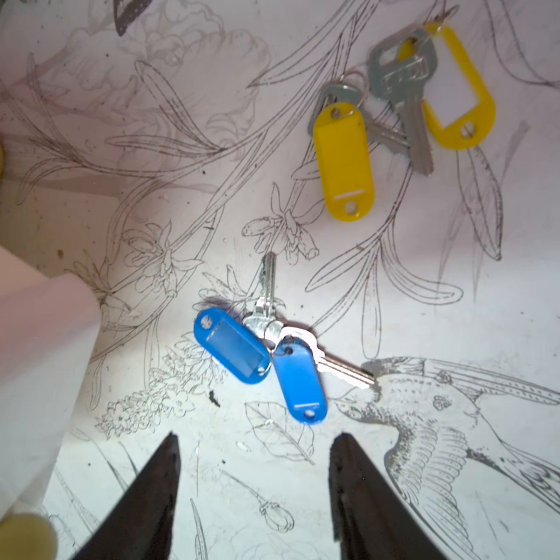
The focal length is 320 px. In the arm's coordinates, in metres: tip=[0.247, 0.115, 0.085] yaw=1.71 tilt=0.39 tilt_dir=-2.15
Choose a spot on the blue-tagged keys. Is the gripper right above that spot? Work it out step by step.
Blue-tagged keys: at (255, 356)
Where the gripper would land: (302, 349)
Error right in the picture ≈ -0.025 m
Error up in the picture ≈ -0.008 m
Picture right, in the arm's axes = (cos(yaw), sin(yaw)) = (cos(1.71), sin(1.71)) = (-0.139, 0.990)
Picture up, in the arm's axes = (-sin(yaw), cos(yaw)) = (-0.990, -0.139)
Move = error right × picture right + error up × picture up = -0.025 × (-0.139, 0.990) + (-0.008) × (-0.990, -0.139) = (0.011, -0.024) m
New position = tip + move = (0.247, 0.115) + (0.011, -0.024) = (0.258, 0.091) m
Length of the move = √(0.011² + (-0.024)²) = 0.026 m
Lined up (within 0.02 m)? 0.026 ≥ 0.02, so no
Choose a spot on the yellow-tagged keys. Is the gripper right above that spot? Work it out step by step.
Yellow-tagged keys: at (344, 154)
Where the gripper would land: (302, 349)
Error right in the picture ≈ 0.017 m
Error up in the picture ≈ 0.090 m
Picture right, in the arm's axes = (cos(yaw), sin(yaw)) = (cos(1.71), sin(1.71)) = (-0.139, 0.990)
Picture up, in the arm's axes = (-sin(yaw), cos(yaw)) = (-0.990, -0.139)
Move = error right × picture right + error up × picture up = 0.017 × (-0.139, 0.990) + 0.090 × (-0.990, -0.139) = (-0.091, 0.004) m
New position = tip + move = (0.247, 0.115) + (-0.091, 0.004) = (0.156, 0.119) m
Length of the move = √((-0.091)² + 0.004²) = 0.091 m
Lined up (within 0.02 m)? 0.091 ≥ 0.02, so no
